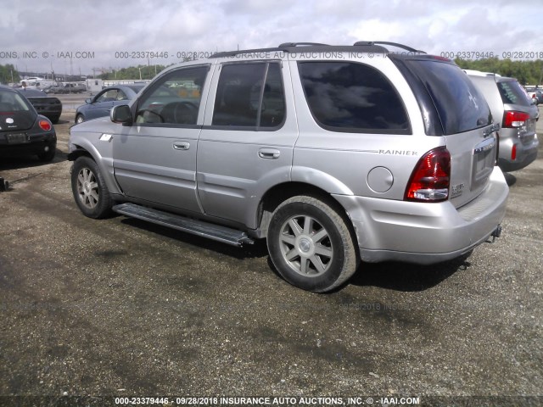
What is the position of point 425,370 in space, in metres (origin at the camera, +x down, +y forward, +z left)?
(0.99, 2.75, -0.91)

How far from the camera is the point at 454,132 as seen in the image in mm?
3250

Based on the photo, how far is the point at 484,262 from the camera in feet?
14.2

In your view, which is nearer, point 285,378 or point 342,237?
point 285,378

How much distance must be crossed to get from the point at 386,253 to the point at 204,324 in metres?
1.38

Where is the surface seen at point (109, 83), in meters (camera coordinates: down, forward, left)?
(-8.82, 34.25, 11.93)

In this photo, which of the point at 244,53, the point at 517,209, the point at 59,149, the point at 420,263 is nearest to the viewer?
the point at 420,263

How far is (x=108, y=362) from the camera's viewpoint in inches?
112

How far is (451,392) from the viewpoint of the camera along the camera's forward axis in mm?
2572

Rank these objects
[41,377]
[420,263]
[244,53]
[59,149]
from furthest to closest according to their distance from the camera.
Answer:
[59,149]
[244,53]
[420,263]
[41,377]

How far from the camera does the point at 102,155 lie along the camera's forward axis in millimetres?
5133

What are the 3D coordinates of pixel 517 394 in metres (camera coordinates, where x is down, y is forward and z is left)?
(1.04, 2.54, -1.34)

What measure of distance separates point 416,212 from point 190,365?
1.74 m

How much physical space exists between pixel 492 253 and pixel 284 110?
8.34 ft

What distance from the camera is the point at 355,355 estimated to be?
2906 mm

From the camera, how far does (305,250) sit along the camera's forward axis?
3.68m

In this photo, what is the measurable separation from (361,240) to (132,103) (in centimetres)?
287

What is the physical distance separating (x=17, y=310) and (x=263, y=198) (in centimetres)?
202

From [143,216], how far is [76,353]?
1917 millimetres

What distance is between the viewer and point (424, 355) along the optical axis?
2.90 meters

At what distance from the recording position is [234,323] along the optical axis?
3270 mm

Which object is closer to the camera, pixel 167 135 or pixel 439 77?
pixel 439 77

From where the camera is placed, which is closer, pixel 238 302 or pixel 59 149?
pixel 238 302
